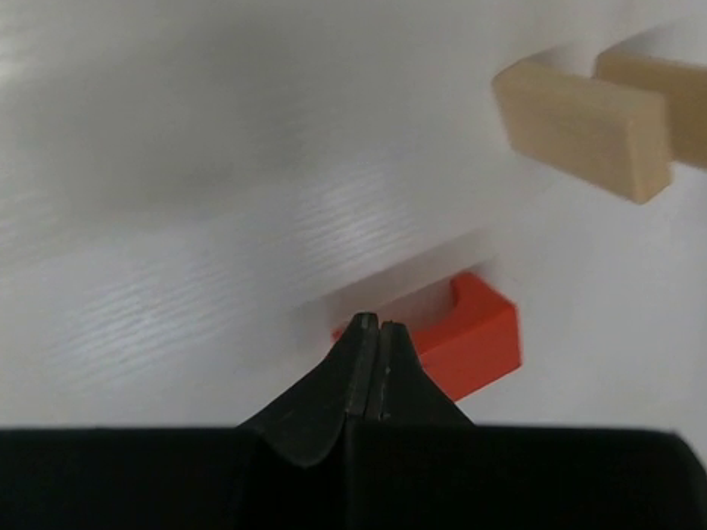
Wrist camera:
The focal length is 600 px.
- Hey, which is nearer the camera, the point at (622, 76) or the point at (586, 355)?
- the point at (622, 76)
- Hey, which is nearer the camera, the point at (589, 376) or the orange-red block at pixel (476, 335)?
- the orange-red block at pixel (476, 335)
- Hey, which is nearer the camera, the point at (286, 165) or the point at (170, 17)?
- the point at (170, 17)
